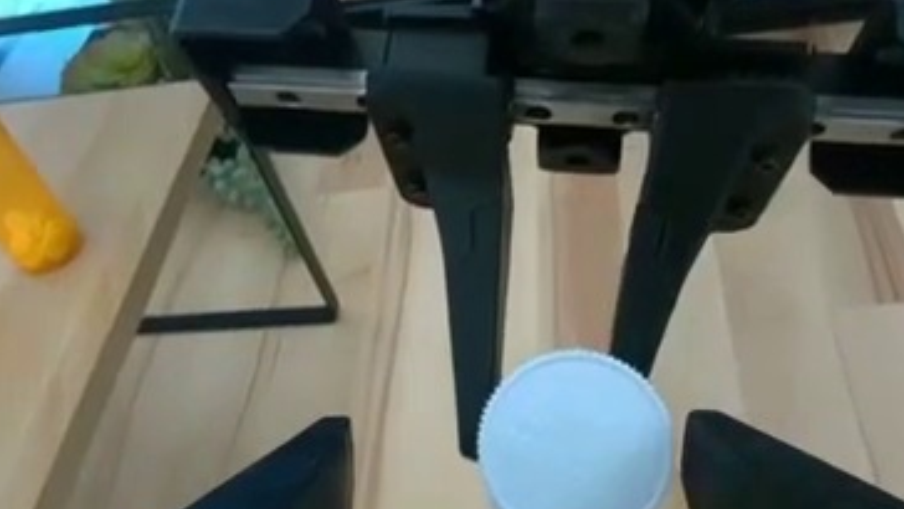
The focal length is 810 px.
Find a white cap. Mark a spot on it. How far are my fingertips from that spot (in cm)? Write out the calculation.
Where the fingertips would meet: pixel (517, 451), depth ≈ 11.0 cm
White cap: pixel (574, 428), depth ≈ 10.8 cm
Ahead = object depth - fingertip depth = 10.8 - 11.0 = -0.2 cm
Right of the fingertips ≈ 0.8 cm
Down from the fingertips ≈ -0.3 cm
Distance = √(ahead² + right² + down²) = √((-0.2)² + 0.8² + (-0.3)²) = 0.9 cm
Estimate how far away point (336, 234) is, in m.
0.452
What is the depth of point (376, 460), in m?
0.357
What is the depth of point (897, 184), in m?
0.199
